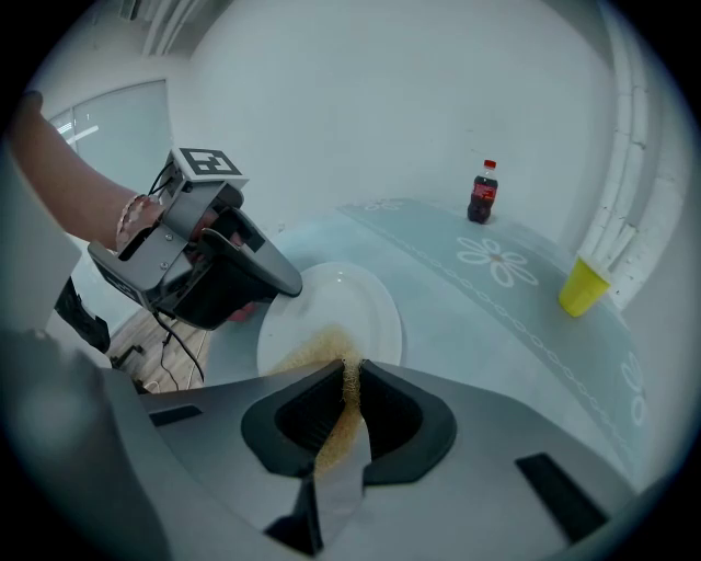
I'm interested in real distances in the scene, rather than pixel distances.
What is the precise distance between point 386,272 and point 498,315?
14.9 cm

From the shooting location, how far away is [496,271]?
0.692 ft

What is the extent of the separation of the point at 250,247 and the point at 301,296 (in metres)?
0.075

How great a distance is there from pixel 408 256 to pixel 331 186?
32.46 inches

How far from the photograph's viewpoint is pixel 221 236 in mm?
119

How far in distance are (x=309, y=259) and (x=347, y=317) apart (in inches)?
5.30

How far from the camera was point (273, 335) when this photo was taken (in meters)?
0.138

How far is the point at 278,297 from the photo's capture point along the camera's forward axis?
0.559 ft

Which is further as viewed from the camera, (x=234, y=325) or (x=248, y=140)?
(x=248, y=140)

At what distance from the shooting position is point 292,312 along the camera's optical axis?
6.36 inches

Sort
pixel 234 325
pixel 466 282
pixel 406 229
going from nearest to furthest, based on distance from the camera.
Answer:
1. pixel 234 325
2. pixel 466 282
3. pixel 406 229

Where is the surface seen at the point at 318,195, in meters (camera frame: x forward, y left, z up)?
(0.951, 0.207, 0.522)

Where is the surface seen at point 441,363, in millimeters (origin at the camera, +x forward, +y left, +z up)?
(122, -76, -70)

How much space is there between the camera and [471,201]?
35.1cm

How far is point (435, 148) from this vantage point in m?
0.536

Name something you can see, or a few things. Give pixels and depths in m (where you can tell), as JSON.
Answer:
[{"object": "dark cola bottle", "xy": [482, 194], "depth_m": 0.314}, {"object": "yellow cup", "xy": [585, 285]}]

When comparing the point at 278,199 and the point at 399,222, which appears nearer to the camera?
the point at 399,222

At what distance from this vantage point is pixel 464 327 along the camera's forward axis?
14.6 centimetres
